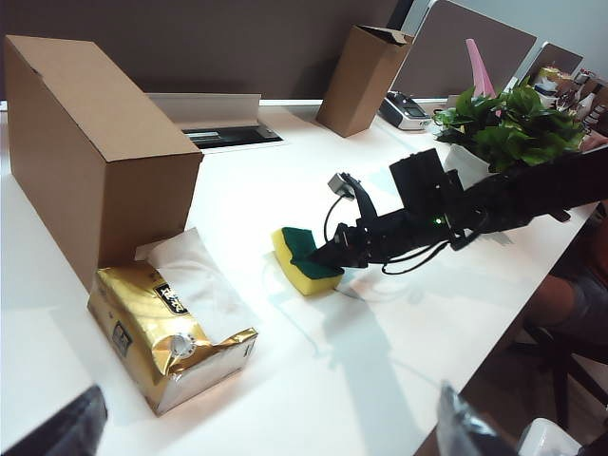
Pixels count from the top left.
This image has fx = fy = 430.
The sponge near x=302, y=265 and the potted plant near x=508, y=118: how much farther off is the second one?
28.4 cm

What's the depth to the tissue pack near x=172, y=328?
37.9 cm

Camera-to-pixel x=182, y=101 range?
79.1 cm

